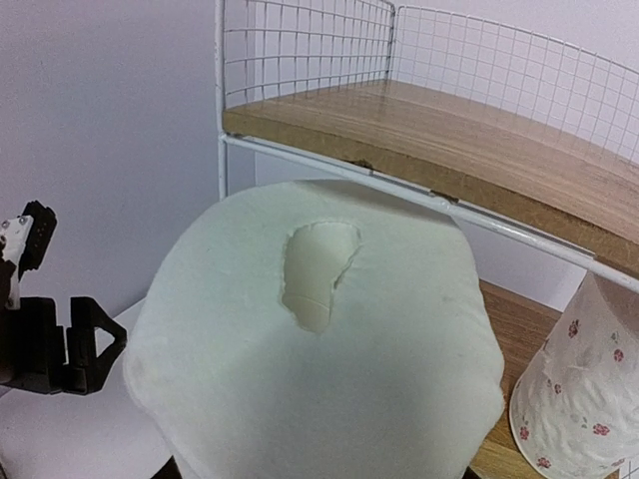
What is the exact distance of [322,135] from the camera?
0.112m

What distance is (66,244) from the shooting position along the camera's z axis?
441 millimetres

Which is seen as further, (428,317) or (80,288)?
(80,288)

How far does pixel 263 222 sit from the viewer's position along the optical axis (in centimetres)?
10.1

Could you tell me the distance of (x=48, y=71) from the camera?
1.068ft

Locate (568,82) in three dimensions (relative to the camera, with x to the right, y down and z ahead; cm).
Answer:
(35.1, -21.7, 34.5)

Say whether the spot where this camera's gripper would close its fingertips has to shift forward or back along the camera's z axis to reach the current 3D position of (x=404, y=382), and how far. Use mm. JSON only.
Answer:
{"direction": "back", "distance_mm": 31}

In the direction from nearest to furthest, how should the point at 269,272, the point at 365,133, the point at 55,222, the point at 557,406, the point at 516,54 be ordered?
the point at 269,272 → the point at 365,133 → the point at 557,406 → the point at 55,222 → the point at 516,54

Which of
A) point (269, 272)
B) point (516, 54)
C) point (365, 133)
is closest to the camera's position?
point (269, 272)

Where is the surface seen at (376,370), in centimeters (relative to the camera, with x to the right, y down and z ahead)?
(1.3, 2.6, 6.4)

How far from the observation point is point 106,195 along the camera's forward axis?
48.0 centimetres

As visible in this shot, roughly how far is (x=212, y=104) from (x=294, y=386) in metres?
0.638

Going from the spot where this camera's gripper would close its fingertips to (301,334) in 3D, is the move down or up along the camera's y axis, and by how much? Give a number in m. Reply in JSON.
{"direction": "up", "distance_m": 0.032}

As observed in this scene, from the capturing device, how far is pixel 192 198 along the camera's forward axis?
641mm

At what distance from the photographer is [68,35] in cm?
32.6

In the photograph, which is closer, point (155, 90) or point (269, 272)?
point (269, 272)

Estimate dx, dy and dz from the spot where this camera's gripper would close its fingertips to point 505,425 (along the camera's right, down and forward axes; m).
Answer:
(0.130, 0.072, 0.089)

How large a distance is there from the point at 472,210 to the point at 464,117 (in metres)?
0.099

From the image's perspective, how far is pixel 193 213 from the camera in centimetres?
65.7

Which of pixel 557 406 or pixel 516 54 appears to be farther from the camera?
pixel 516 54

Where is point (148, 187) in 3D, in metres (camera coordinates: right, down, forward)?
(-0.286, -0.093, 0.546)

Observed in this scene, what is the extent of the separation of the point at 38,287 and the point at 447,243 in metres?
0.571

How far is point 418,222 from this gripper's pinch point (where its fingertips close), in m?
0.068

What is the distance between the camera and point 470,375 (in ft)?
0.205

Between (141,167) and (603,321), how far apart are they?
0.606 metres

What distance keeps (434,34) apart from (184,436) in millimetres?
549

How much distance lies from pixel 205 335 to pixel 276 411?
2.3 cm
